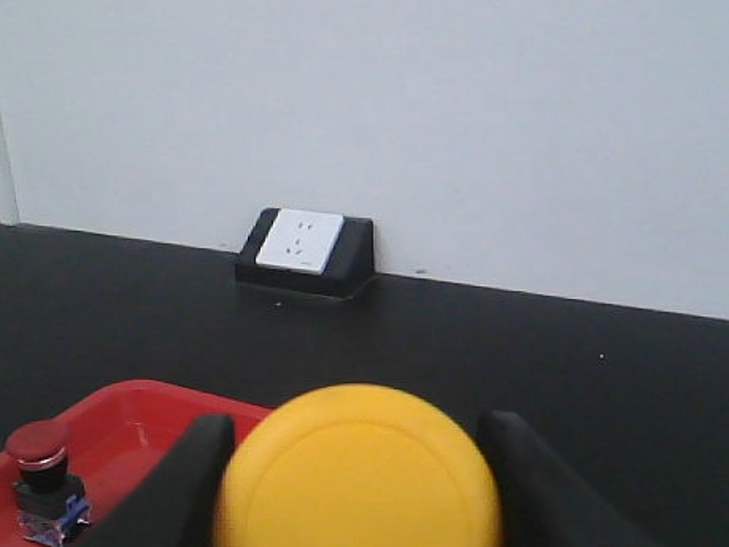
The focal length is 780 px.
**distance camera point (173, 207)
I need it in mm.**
1065 millimetres

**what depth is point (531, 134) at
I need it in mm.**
840 millimetres

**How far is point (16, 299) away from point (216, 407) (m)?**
0.419 metres

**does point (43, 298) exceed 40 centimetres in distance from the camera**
Yep

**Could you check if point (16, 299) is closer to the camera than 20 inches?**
Nope

